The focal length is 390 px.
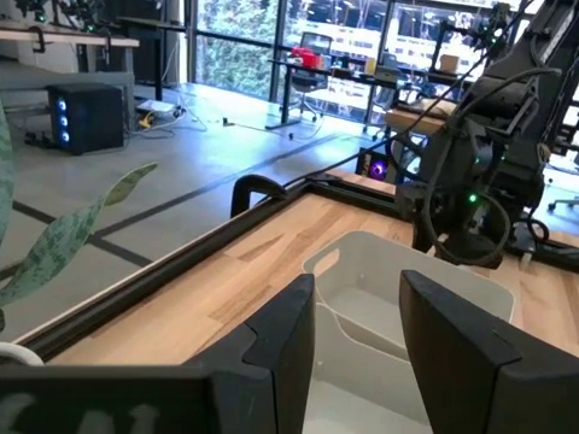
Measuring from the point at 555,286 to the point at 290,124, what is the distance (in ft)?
15.720

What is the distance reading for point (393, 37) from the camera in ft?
13.884

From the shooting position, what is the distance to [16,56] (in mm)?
3706

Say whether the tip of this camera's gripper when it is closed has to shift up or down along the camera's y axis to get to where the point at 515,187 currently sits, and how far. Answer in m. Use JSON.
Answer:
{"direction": "up", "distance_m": 0.068}

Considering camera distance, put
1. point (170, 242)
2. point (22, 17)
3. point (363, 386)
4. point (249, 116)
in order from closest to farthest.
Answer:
1. point (363, 386)
2. point (170, 242)
3. point (22, 17)
4. point (249, 116)

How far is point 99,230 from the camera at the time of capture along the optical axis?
2.226 metres

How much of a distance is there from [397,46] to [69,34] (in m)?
3.117

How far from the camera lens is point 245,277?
499mm

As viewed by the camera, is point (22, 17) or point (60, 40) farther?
point (22, 17)

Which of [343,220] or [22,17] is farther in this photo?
[22,17]

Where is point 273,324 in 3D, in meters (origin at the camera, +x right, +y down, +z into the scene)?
(-0.003, 0.020, 0.073)

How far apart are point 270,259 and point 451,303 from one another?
0.471m

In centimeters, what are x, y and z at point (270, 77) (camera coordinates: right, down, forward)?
(-23.5, -180.3, 510.6)

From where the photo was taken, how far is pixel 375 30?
4309 mm

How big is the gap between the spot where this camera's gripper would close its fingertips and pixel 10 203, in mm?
227

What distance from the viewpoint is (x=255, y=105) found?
5.317 m

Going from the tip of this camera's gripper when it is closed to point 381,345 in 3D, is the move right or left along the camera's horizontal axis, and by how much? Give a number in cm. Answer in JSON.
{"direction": "right", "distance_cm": 6.2}

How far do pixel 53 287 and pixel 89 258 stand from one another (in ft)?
0.836

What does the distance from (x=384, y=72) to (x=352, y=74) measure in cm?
34.5

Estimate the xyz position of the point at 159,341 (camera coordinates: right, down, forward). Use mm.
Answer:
(-124, 120, 385)

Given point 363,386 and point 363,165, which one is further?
point 363,165

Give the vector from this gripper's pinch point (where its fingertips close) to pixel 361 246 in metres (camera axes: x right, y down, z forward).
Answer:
(0.070, 0.016, 0.368)

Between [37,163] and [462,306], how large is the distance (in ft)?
11.547

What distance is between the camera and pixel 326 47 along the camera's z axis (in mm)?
4593

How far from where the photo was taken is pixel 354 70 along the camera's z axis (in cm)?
445.0

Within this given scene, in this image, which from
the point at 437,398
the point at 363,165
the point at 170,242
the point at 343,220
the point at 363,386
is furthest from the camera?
the point at 363,165

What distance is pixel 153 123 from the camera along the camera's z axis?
4.361 meters
